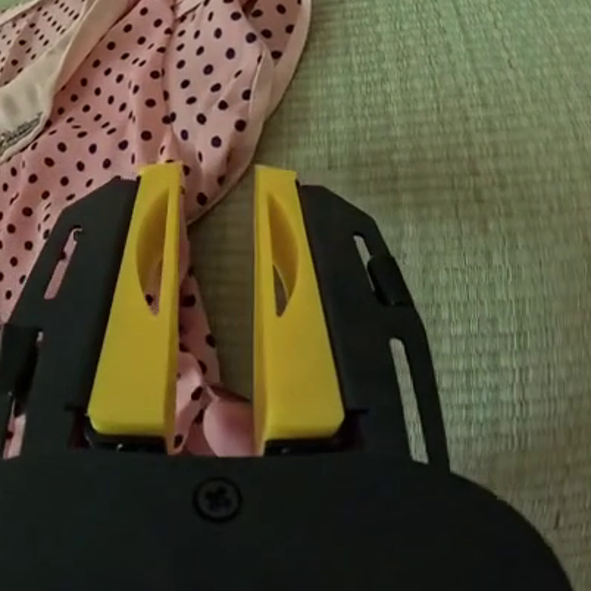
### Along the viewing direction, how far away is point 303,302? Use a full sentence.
Point 303,302 appears at a camera distance of 0.084 m.

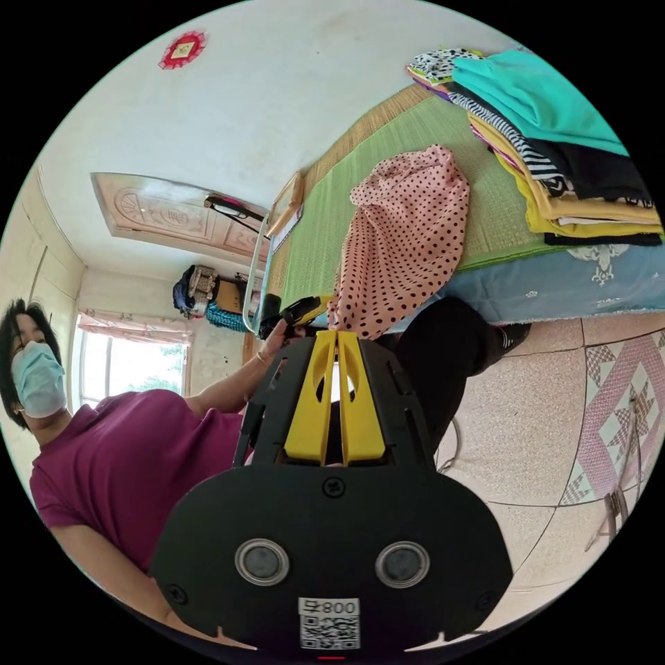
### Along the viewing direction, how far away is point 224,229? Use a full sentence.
Point 224,229 appears at a camera distance of 1.579 m.

